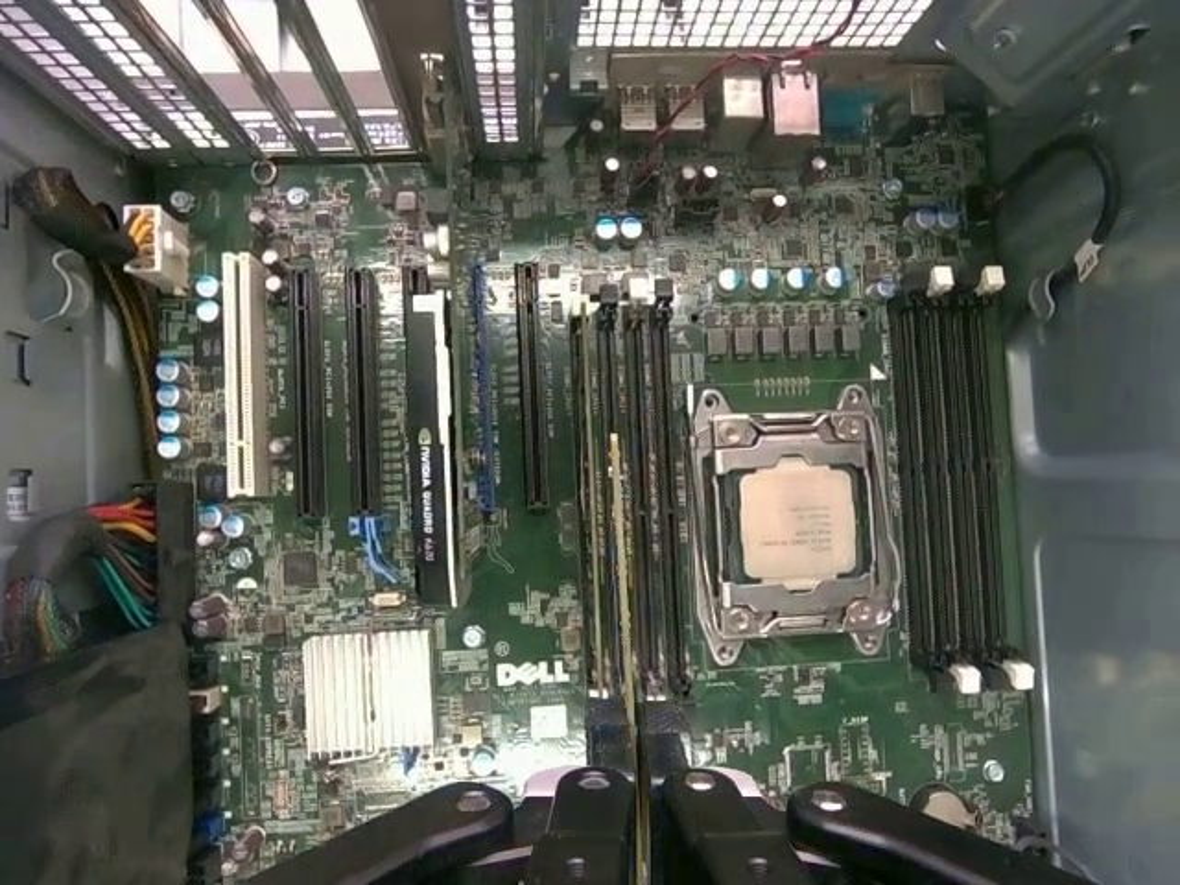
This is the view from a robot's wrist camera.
Comparing the black graphics card with the silver heatsink, the object at greater depth is the silver heatsink.
The silver heatsink is roughly 4.3 cm across.
The CPU socket sits 26.9 cm from the camera.
